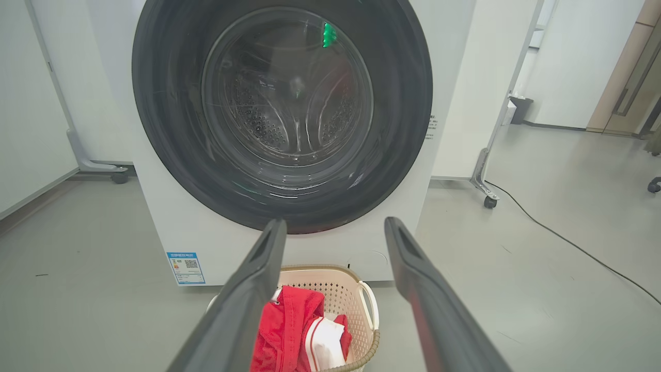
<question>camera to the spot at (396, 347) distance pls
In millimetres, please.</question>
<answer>539 mm or so.</answer>
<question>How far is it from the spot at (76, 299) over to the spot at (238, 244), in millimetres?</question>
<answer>roughly 367 mm</answer>
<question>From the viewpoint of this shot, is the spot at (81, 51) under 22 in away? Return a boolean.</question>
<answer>False</answer>
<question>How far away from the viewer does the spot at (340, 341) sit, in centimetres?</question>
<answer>Roughly 44.4 cm.</answer>
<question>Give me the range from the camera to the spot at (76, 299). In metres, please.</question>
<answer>Depth: 0.512 m.</answer>
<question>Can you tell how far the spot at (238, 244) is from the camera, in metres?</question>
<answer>0.558 m from the camera.</answer>
